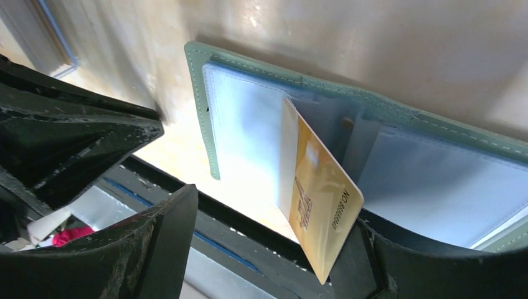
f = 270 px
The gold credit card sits 0.058 m from the gripper's fingertips.
